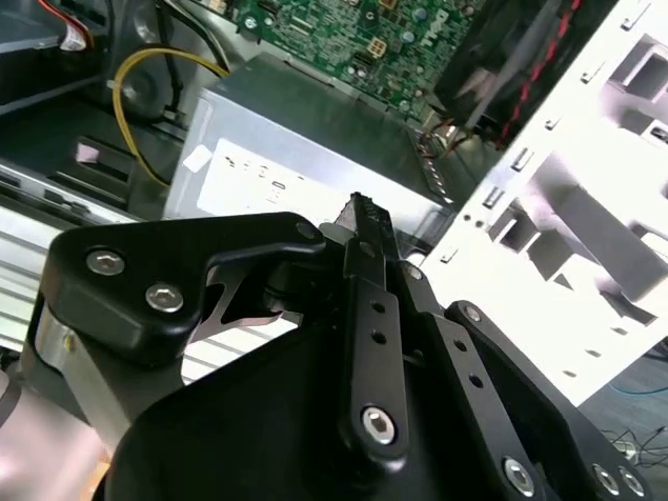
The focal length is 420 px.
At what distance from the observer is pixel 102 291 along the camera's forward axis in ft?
0.231

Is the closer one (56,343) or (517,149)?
(56,343)

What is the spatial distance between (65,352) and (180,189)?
0.157 m

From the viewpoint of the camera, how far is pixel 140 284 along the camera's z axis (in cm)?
7.6

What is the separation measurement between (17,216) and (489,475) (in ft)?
0.827

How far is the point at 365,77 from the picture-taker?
32.1cm

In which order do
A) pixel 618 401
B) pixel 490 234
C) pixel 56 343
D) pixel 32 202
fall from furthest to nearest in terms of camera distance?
pixel 618 401 → pixel 490 234 → pixel 32 202 → pixel 56 343

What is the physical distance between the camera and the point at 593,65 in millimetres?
168

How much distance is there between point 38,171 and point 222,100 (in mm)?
119

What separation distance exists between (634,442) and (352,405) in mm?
2430

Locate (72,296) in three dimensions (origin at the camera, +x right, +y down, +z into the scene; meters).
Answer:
(-0.045, 0.008, 0.071)

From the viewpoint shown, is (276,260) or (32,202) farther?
(32,202)

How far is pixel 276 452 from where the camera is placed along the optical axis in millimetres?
62

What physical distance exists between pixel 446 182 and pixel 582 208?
17.6 cm

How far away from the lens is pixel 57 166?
0.221 metres

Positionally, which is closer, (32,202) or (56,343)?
(56,343)

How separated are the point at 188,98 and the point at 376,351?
0.329 meters

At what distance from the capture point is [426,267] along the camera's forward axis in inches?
8.90

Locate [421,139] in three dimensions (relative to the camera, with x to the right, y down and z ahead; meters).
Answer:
(0.062, -0.078, 0.293)

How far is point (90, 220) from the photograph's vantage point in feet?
0.736

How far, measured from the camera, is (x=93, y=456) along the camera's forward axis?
0.417m

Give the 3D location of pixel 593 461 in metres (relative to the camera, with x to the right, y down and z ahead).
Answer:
(0.052, 0.042, 0.083)

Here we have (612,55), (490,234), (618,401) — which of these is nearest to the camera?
(612,55)
